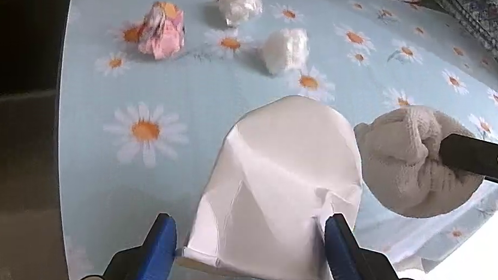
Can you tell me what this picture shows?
It shows a gripper with a white, rounded object between its fingers, above a flower-patterned cloth with a few crumpled items on it.
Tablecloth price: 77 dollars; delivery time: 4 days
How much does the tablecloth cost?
The tablecloth costs 77 dollars.
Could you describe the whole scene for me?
A light blue cloth with a daisy pattern covers the surface, and a gripper reaches in from the bottom around a pale, rounded object. Two whitish crumpled lumps and a pink one lie near the top. On the right, a black tool or arm reaches in beside a whitish piece of fabric.
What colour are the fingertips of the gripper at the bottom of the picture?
The gripper's fingertips are blue.
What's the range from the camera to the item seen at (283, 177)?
About 13.5 centimetres
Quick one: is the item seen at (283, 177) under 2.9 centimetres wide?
No
